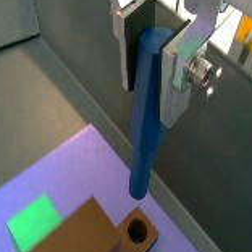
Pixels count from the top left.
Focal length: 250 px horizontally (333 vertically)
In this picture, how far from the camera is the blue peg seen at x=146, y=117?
Approx. 143 mm.
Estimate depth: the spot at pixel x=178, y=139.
Approx. 321 mm.
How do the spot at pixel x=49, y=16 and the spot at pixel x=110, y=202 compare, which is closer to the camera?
The spot at pixel x=110, y=202.
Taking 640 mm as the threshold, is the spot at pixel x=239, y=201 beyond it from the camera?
No.
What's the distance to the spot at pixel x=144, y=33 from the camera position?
Approx. 133 mm.
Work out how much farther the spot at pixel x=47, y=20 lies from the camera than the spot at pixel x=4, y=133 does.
Approx. 112 mm.
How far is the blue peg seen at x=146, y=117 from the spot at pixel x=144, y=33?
Approx. 34 mm.
